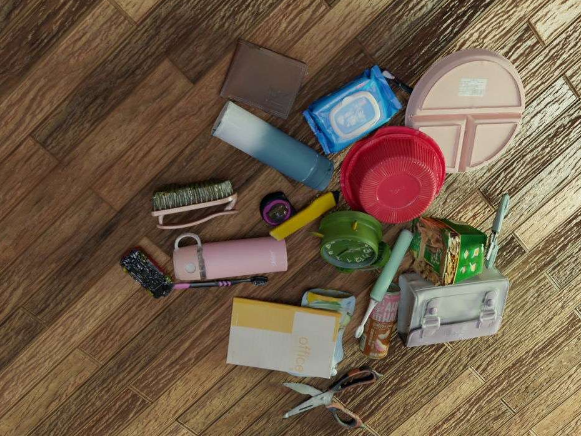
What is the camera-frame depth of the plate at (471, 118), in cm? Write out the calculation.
Edge pixels: (464, 49), (464, 172)
Actual span parallel to the image plane ≈ 21.7 cm
Span in the image = 172 − 49 = 123 px
Focal length ≈ 570 px
Distance from the camera = focal length × actual span / span in the image = 570 × 21.7 / 123 = 100.6 cm
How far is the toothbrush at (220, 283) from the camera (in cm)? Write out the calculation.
Edge pixels: (174, 284), (267, 280)
Actual span parallel to the image plane ≈ 17.4 cm
Span in the image = √((267 − 174)² + (284 − 280)²) = 93 px
Distance from the camera = focal length × actual span / span in the image = 570 × 17.4 / 93 = 106.6 cm
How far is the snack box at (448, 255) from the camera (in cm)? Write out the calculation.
Edge pixels: (410, 247), (486, 247)
Actual span parallel to the image plane ≈ 14.4 cm
Span in the image = 486 − 410 = 76 px
Distance from the camera = focal length × actual span / span in the image = 570 × 14.4 / 76 = 108.0 cm
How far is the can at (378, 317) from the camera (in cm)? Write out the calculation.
Edge pixels: (391, 283), (370, 358)
Actual span parallel to the image plane ≈ 15.2 cm
Span in the image = √((391 − 370)² + (358 − 283)²) = 78 px
Distance from the camera = focal length × actual span / span in the image = 570 × 15.2 / 78 = 111.1 cm
